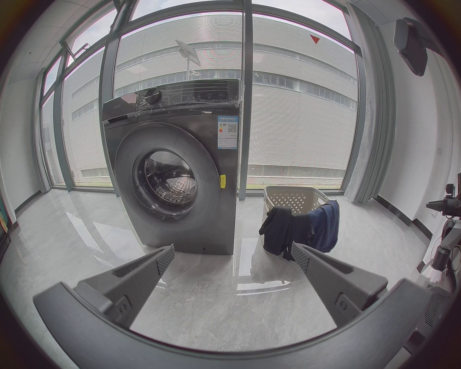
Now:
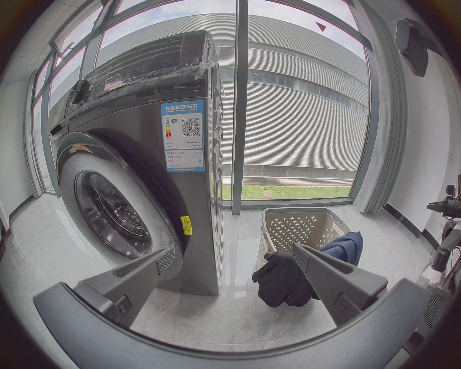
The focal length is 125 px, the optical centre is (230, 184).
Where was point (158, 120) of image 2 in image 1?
[215, 123]
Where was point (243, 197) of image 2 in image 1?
[247, 187]
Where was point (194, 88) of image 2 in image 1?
[234, 110]
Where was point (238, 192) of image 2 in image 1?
[243, 183]
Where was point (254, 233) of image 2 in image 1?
[257, 213]
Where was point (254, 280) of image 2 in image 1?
[261, 233]
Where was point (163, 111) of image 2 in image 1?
[218, 119]
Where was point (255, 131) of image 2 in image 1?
[258, 132]
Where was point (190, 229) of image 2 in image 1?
[224, 184]
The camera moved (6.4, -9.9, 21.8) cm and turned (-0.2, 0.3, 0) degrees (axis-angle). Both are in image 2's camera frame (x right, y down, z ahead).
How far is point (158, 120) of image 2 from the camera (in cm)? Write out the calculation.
Same point in image 1: (215, 123)
Lens distortion: too large to triangulate
Depth ≈ 16.4 cm
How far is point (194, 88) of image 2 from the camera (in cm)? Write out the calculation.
Same point in image 1: (234, 110)
Lens distortion: too large to triangulate
Depth ≈ 14.8 cm
